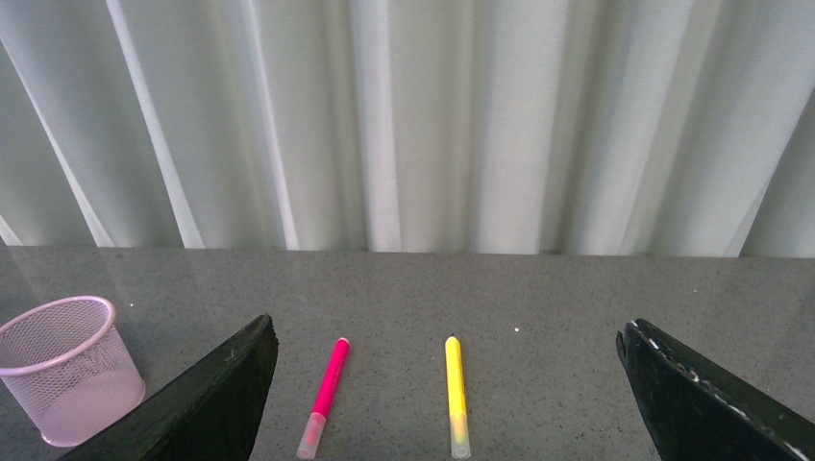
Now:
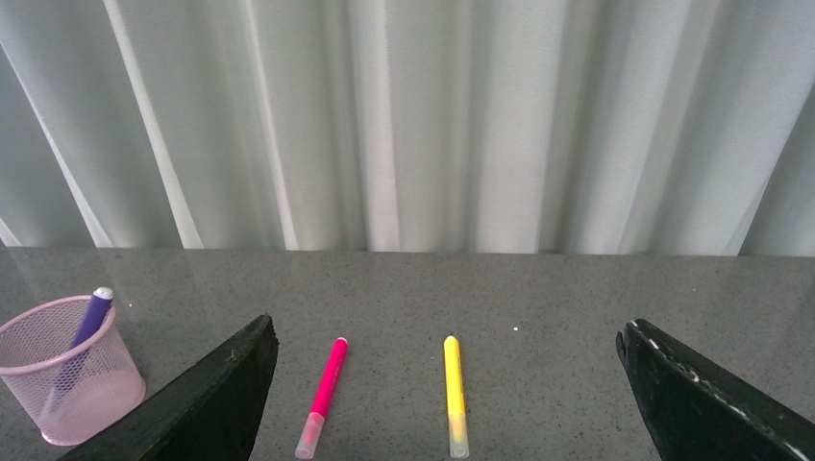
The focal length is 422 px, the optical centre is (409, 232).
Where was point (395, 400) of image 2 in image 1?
[396, 401]
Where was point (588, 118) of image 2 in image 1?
[590, 119]
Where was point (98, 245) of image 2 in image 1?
[99, 244]
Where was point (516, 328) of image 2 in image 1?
[517, 329]
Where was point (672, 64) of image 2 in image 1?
[674, 65]
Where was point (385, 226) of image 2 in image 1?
[386, 226]
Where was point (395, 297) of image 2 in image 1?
[396, 297]
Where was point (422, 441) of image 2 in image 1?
[423, 442]
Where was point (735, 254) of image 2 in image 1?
[736, 255]
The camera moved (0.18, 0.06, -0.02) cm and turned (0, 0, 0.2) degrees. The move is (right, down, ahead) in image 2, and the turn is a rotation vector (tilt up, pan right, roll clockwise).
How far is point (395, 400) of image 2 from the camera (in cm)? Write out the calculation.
In image 1: (396, 401)
Lens distortion: small
Corrected for the turn = (396, 401) rotated by (0, 0, -0.2) degrees = (397, 401)
Shift in x = 397 - 395 = 2 px, too small to triangulate
Depth by eye: about 40.6 cm
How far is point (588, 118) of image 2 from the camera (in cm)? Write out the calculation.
In image 1: (590, 119)
Lens distortion: small
Corrected for the turn = (590, 119) rotated by (0, 0, -0.2) degrees = (590, 118)
Shift in x = 590 - 588 = 2 px, too small to triangulate
Depth by eye: about 57.2 cm
